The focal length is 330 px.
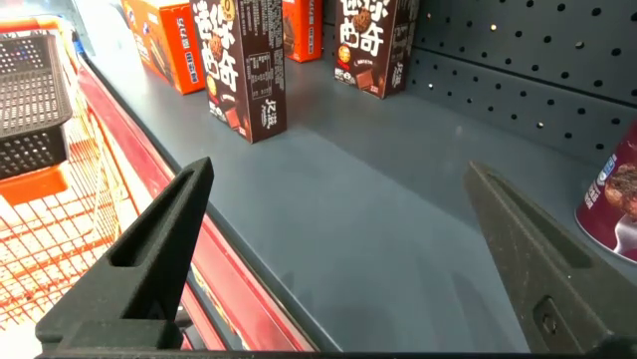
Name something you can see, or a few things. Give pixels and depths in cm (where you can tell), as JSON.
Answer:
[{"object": "bare grey shelf board", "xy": [368, 229], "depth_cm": 25.8}, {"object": "maroon tub", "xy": [615, 199]}]

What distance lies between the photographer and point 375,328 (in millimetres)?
194

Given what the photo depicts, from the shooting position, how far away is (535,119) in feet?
1.196

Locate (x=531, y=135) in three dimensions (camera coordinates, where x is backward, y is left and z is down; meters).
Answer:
(-0.373, -0.247, -0.050)

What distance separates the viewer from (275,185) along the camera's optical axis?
301mm

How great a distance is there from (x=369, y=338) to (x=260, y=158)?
0.208 metres

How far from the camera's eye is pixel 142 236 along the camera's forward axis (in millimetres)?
87

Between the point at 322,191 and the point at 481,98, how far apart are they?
25.5cm

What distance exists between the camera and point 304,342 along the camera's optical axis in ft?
0.609

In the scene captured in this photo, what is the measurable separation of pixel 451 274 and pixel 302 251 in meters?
0.106

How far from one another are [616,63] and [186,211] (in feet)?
1.304

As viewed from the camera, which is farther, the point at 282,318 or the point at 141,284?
the point at 282,318

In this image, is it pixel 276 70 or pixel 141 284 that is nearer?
pixel 141 284

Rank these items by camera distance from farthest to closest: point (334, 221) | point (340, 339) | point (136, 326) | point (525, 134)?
point (525, 134)
point (334, 221)
point (340, 339)
point (136, 326)

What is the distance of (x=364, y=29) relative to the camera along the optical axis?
0.445 m

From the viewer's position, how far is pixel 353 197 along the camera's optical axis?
0.940 ft

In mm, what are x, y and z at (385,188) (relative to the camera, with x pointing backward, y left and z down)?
(-295, -62, 9)

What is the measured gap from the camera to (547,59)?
346 millimetres
